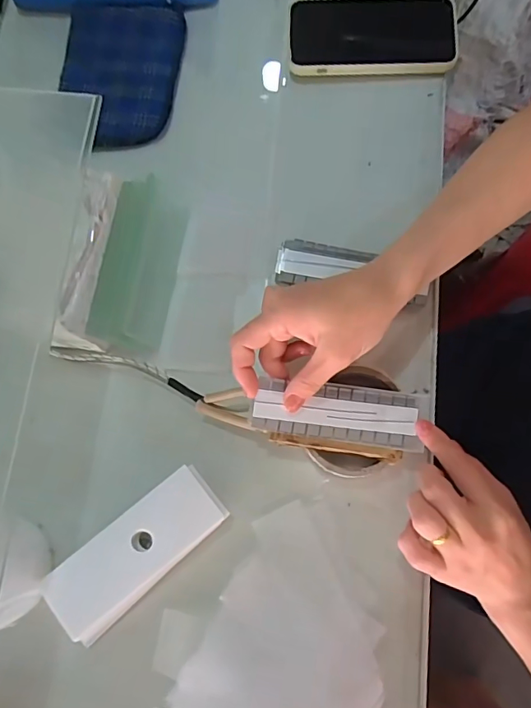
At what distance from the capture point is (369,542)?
369 millimetres

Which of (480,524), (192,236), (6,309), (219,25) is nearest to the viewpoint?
(480,524)

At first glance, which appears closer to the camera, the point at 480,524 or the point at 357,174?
the point at 480,524

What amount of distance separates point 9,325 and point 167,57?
31.6 cm

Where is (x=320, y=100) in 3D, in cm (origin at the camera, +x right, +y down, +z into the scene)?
(5.7, -24.5, 47.8)

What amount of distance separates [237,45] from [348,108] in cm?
13.5

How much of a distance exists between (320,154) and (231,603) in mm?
410

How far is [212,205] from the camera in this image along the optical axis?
0.46 metres

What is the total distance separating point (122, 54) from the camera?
0.52 metres

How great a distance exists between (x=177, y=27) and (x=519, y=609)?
60.5 centimetres

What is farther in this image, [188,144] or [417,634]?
[188,144]

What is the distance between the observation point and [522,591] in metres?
0.31

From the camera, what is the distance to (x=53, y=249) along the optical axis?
15.57 inches

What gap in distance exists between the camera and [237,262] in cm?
44.4

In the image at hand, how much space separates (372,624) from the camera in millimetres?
347

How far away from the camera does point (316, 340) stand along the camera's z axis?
0.33m

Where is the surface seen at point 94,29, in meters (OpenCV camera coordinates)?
(-0.172, -0.329, 0.521)

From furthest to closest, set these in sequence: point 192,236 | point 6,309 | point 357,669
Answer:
point 192,236 > point 6,309 > point 357,669

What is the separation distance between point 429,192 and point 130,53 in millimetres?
337

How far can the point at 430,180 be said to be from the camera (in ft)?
1.51

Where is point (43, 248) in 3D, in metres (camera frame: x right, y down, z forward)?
(-0.174, -0.081, 0.393)

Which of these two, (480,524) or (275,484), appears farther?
(275,484)

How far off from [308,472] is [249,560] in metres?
0.08
